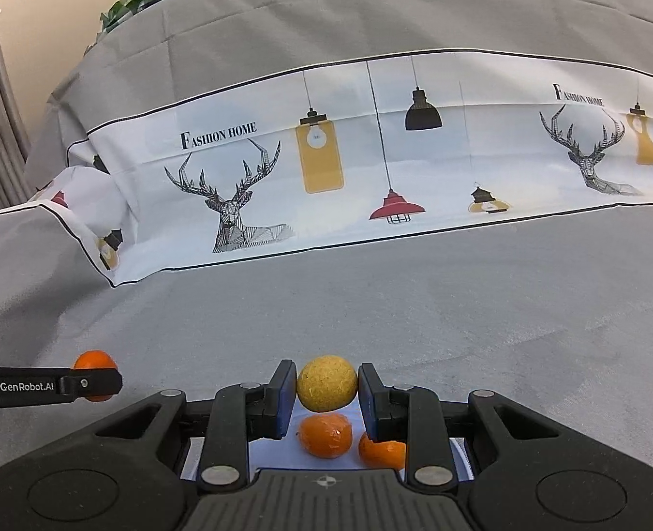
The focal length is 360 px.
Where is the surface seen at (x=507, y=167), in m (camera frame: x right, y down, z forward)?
(0.287, -0.159, 0.511)

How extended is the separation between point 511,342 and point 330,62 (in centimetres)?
45.4

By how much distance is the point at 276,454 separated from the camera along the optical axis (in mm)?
247

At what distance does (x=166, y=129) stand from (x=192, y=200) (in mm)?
130

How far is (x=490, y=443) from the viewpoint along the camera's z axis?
0.066 metres

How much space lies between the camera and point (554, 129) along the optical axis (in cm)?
47.7

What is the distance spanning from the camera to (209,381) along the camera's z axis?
324 mm

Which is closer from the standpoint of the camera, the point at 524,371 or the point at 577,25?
the point at 524,371

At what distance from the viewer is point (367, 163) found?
53.7cm

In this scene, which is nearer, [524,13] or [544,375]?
[544,375]

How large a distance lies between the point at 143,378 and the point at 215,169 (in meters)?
0.348

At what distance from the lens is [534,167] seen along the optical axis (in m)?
0.505

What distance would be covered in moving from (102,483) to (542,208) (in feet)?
1.820

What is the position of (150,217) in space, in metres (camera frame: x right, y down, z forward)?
(-0.296, -0.084, 0.555)

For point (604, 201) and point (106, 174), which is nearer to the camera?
point (604, 201)

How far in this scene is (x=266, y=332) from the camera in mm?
366

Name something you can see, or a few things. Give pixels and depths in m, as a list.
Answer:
- sheet (380, 164): 0.535 m

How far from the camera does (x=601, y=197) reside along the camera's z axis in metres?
0.450
